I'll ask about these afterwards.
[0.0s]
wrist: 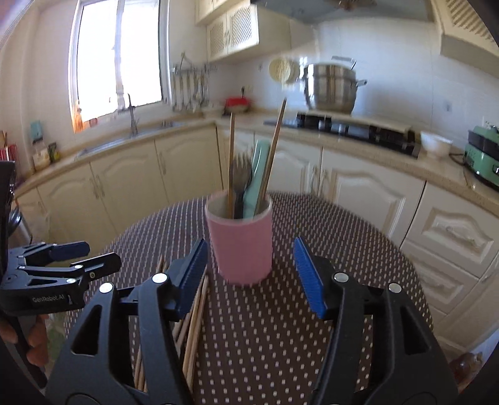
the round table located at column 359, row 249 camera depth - 27.2 cm
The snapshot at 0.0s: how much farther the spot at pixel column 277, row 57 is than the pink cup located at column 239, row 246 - 104.8 cm
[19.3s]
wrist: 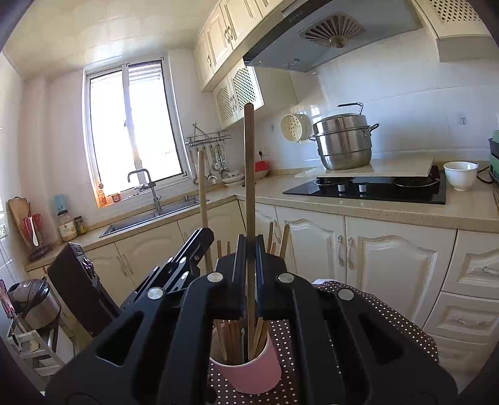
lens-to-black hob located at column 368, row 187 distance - 61.2 cm
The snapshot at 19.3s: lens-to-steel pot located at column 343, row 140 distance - 73.8 cm
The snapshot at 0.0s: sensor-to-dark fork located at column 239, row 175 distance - 24.1 cm
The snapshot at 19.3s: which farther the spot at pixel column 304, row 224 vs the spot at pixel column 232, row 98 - the spot at pixel column 232, row 98
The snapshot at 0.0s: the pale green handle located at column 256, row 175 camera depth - 23.6 cm
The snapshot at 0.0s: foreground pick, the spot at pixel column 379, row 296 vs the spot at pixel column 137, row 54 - the spot at pixel column 379, row 296
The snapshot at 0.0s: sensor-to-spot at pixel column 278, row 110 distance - 149.0 cm
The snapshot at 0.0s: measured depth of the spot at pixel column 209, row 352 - 15.1 cm
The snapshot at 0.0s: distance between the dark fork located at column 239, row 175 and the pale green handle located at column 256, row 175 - 2.2 cm
